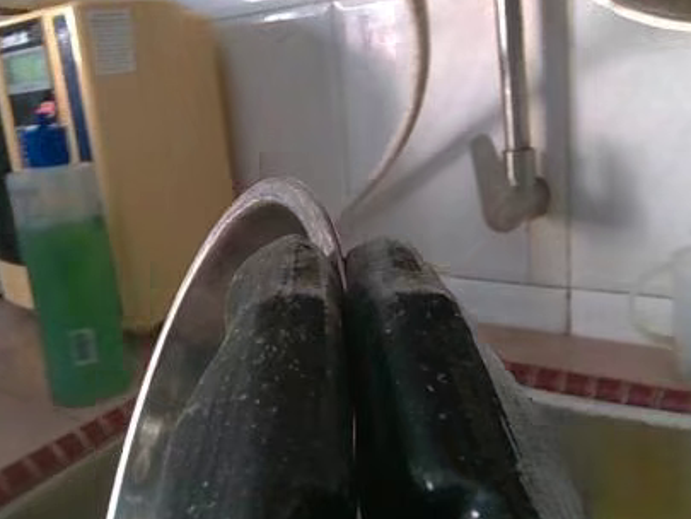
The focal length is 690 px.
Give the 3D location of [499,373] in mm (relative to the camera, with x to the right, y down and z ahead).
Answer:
(15, 11, 70)

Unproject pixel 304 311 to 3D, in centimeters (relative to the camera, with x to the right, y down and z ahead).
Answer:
(-0.4, 0.5, 7.1)

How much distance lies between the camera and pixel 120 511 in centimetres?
20.3

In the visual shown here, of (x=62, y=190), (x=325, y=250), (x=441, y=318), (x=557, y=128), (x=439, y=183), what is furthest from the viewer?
(x=439, y=183)

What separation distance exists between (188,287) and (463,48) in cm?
39.5

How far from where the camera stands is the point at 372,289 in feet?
0.266

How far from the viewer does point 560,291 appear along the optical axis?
54.2 cm

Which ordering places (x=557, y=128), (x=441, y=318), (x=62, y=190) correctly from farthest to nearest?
1. (x=557, y=128)
2. (x=62, y=190)
3. (x=441, y=318)

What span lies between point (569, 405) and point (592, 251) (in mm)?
125

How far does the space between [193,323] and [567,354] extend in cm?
37.6

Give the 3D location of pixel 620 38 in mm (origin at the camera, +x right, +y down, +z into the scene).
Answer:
(183, -148, 469)

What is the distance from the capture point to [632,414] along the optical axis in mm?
435

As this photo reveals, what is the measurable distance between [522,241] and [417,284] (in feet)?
1.590

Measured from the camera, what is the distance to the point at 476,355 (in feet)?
0.229

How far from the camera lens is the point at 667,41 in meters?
0.454

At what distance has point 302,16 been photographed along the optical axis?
600 mm

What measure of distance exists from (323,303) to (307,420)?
17mm

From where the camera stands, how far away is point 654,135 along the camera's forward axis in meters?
0.475

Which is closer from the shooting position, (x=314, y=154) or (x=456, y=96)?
(x=456, y=96)

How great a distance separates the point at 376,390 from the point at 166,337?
149mm

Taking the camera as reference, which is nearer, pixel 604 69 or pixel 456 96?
pixel 604 69

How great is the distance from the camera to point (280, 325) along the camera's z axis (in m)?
0.068

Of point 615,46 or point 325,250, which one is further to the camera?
point 615,46
